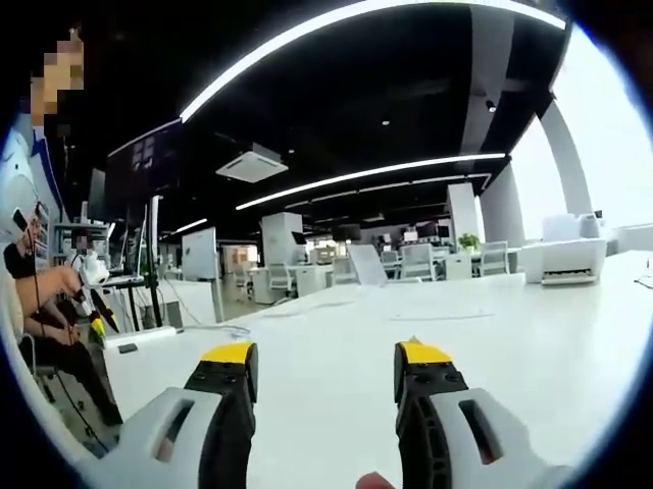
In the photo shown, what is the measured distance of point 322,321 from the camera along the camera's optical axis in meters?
0.573

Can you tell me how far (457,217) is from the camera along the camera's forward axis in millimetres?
4604

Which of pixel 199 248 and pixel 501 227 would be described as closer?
pixel 199 248

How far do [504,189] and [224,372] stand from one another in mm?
5354

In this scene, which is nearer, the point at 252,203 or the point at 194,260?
the point at 194,260

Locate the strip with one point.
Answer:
[143, 333]

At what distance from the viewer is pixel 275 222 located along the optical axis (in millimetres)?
4958

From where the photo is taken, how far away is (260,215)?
501.5 centimetres

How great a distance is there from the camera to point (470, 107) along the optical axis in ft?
6.368

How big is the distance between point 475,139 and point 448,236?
107.83 inches

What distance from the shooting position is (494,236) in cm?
414.9

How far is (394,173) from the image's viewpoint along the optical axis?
4333 mm

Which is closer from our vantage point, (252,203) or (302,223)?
(252,203)

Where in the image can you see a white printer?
[568,257]

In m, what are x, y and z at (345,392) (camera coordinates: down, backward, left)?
(0.186, -0.229, -0.025)

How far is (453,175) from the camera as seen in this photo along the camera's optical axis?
4.264 m

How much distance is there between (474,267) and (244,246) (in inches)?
189.77

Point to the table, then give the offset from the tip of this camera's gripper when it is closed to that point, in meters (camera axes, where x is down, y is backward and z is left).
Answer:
(490, 346), offset (0.112, -0.127, -0.266)

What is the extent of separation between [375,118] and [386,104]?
1.069 ft

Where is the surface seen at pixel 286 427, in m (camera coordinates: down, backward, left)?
(0.188, -0.163, 0.041)
